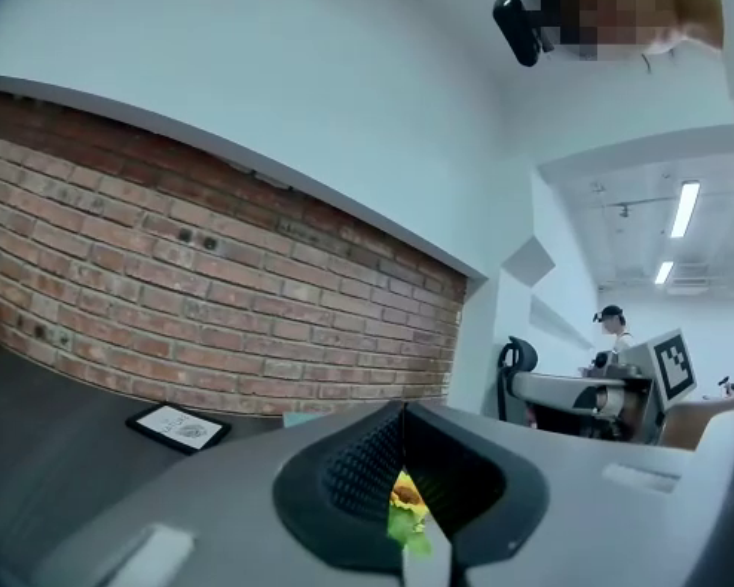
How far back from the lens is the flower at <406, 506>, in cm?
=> approximately 16.6 cm
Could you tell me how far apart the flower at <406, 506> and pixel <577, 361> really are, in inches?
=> approximately 178.7 in
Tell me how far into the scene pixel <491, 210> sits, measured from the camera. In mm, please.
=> approximately 1010 mm
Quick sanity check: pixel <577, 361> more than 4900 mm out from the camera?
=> nope
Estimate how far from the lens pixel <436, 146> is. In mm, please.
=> approximately 797 mm
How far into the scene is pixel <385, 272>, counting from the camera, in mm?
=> approximately 828 mm
